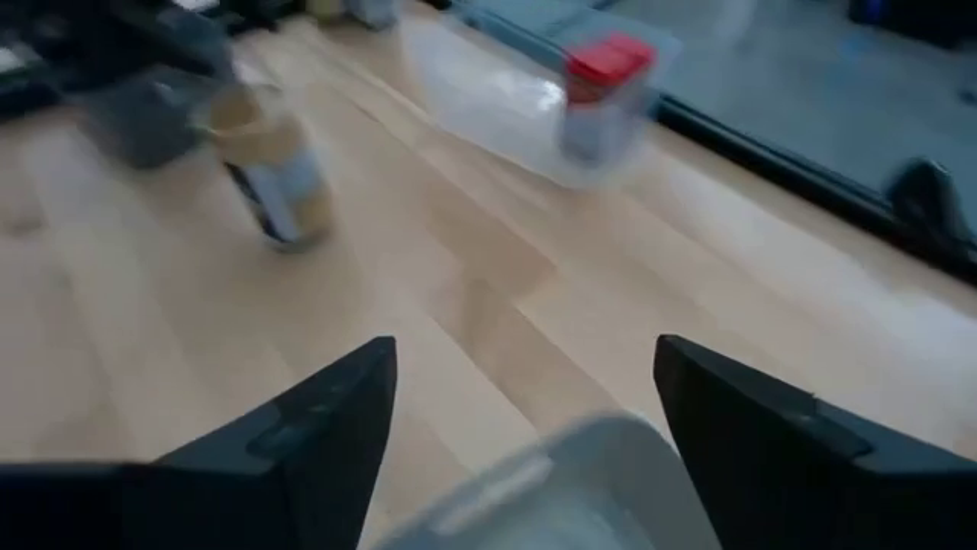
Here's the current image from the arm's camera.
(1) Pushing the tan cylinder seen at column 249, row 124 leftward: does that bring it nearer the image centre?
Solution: no
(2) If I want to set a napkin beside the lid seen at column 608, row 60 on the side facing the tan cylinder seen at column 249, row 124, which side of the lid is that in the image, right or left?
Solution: left
